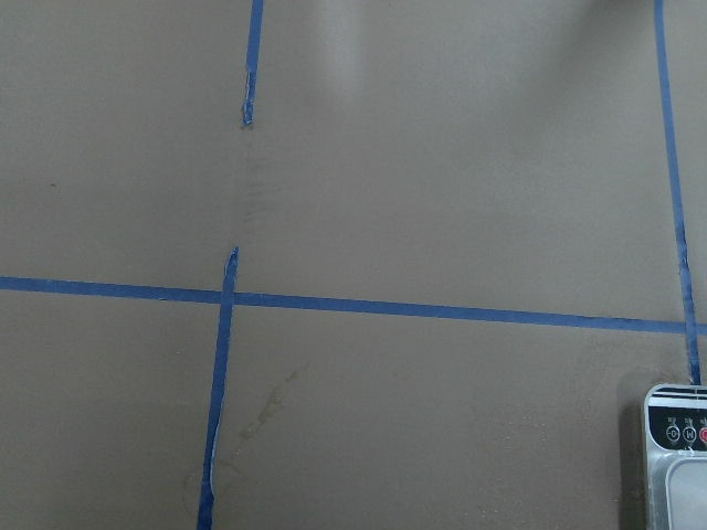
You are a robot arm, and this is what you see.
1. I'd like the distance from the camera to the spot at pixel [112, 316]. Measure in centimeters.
Looks like 39.1 cm.
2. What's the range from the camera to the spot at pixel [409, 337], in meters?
Estimated at 0.418 m.
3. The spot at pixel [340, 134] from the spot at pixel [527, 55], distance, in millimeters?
I'd say 201 mm.
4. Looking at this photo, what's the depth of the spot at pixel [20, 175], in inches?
Roughly 15.9 in from the viewpoint.
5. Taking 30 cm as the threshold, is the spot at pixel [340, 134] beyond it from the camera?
yes
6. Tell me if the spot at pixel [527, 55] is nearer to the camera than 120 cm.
yes
